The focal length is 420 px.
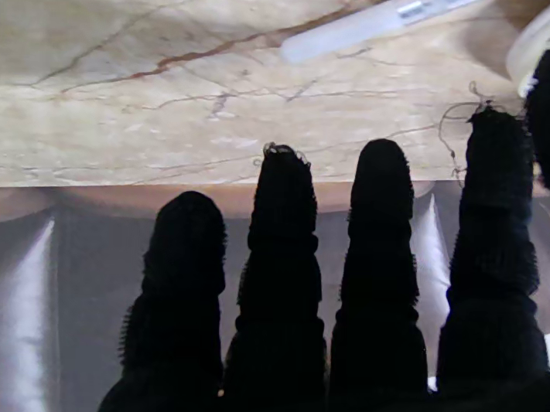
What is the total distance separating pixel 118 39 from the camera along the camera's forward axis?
0.173 meters

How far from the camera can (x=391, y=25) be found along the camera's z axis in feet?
0.521

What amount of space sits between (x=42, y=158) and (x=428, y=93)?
0.248m

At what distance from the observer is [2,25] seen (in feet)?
0.532

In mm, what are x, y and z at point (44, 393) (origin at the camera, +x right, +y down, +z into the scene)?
(-153, 126, 325)

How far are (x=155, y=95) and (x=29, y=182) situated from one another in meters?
0.176

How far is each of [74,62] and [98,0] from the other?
46mm

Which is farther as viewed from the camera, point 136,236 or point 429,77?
point 136,236

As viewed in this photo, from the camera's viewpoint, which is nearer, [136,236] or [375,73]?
[375,73]

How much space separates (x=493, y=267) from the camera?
101mm

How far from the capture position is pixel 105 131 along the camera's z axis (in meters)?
0.265

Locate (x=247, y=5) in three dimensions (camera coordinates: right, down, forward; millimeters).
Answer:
(-9, -74, 154)

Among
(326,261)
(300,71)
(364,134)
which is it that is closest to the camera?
(300,71)

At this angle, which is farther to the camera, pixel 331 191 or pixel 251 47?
pixel 331 191

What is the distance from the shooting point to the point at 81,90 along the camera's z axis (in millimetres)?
212

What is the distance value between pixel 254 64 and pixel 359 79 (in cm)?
5.8

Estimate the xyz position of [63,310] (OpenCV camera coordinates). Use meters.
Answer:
(-0.153, 0.076, 0.349)

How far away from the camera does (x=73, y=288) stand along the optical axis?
35.6 cm

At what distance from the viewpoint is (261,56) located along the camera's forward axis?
19.0cm

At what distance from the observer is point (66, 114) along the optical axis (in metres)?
0.238

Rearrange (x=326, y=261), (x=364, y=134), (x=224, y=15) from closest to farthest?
1. (x=224, y=15)
2. (x=364, y=134)
3. (x=326, y=261)

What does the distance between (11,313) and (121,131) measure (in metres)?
0.170

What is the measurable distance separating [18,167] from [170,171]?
3.81 inches
